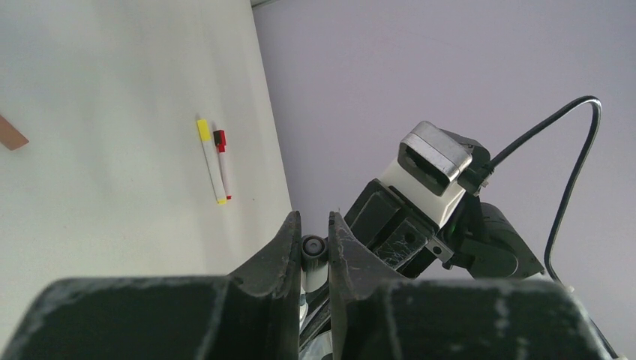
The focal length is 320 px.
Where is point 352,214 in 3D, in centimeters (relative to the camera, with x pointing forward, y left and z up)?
(25.2, -2.6, -2.6)

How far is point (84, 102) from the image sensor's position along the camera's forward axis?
29.3 centimetres

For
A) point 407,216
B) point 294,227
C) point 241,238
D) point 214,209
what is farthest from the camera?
point 241,238

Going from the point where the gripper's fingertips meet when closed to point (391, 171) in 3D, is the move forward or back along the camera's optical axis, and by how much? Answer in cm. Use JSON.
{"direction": "forward", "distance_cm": 9.6}

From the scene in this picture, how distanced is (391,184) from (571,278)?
0.623 metres

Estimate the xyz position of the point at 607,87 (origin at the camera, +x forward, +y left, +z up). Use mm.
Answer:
(610, -550, 179)

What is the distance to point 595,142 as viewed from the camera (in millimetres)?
617

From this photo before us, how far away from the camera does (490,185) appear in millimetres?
668

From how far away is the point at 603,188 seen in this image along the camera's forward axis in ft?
2.026

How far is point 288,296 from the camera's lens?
0.073 meters

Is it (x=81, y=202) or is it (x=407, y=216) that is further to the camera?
(x=81, y=202)

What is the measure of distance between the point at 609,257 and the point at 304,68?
0.739 m

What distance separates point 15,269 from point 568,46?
867 mm

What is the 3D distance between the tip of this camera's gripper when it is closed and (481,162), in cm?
12.4

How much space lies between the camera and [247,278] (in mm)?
76

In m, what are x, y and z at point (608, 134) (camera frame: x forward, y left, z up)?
(0.612, -0.554, 0.089)

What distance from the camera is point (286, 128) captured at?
0.770 metres

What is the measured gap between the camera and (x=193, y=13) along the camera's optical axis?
49.4 centimetres

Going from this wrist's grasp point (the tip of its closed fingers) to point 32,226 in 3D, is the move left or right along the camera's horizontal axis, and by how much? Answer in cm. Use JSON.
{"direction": "left", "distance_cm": 20.9}

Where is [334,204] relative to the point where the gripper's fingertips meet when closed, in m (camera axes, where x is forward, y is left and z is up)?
(0.600, -0.035, -0.036)

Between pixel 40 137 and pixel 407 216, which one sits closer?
pixel 407 216

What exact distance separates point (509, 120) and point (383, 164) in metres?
0.268

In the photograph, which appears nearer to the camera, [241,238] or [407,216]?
[407,216]

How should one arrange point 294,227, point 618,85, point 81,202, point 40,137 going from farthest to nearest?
point 618,85 → point 81,202 → point 40,137 → point 294,227

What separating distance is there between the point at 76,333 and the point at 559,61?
81.5 centimetres

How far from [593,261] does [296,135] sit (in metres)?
0.664

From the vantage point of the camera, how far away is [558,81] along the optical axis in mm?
630
